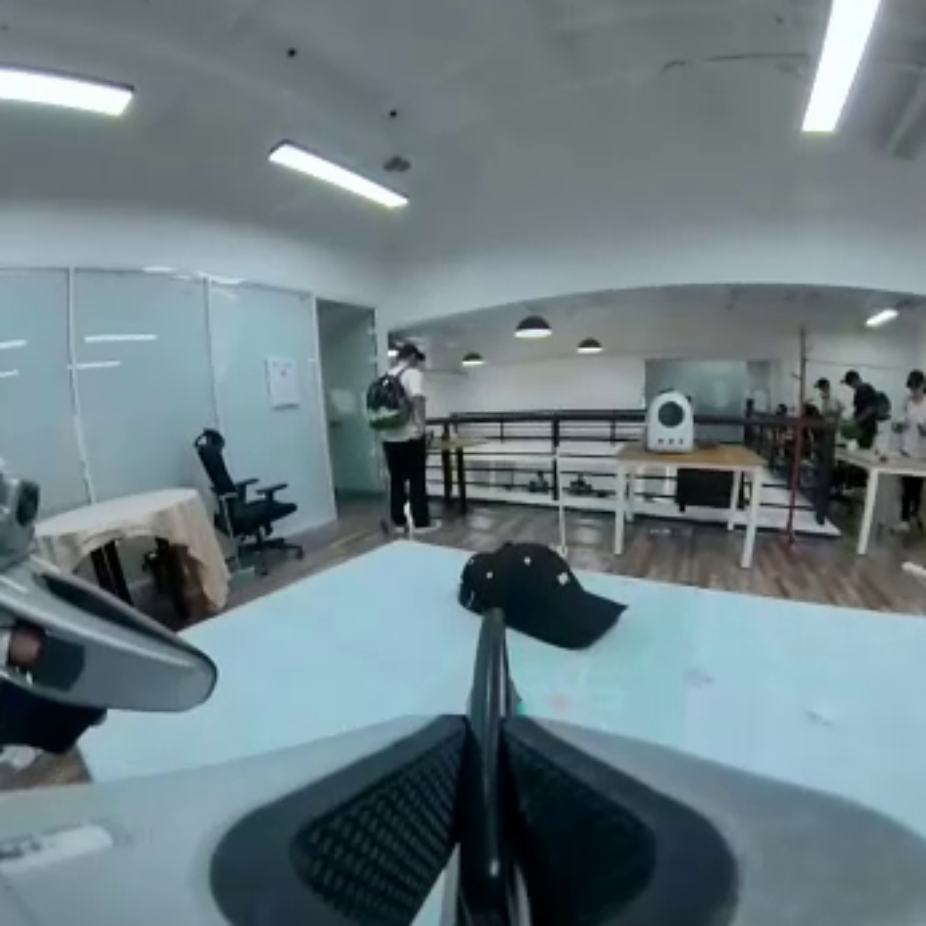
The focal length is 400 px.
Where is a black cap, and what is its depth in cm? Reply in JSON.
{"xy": [539, 595], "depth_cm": 57.4}
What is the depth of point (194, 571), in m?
1.999
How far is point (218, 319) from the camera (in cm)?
272.1
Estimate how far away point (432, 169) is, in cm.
321.6
